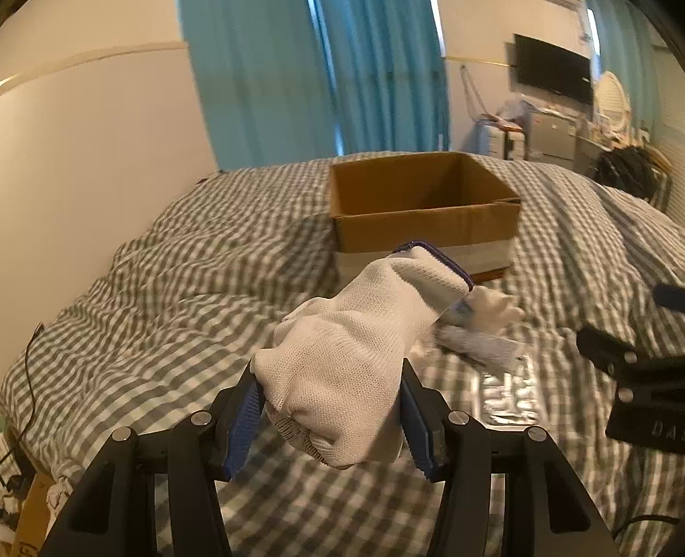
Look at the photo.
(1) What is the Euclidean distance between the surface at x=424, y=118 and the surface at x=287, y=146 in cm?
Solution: 128.1
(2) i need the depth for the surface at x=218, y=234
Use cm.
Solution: 45.1
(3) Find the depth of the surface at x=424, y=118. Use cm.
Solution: 195.2
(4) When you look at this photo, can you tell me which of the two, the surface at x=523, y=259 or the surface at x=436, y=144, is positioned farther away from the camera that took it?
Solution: surface at x=436, y=144
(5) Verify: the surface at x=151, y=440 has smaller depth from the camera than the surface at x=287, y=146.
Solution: yes
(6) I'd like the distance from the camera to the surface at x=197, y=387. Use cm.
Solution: 19.1
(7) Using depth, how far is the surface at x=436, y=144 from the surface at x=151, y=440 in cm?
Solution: 245.2
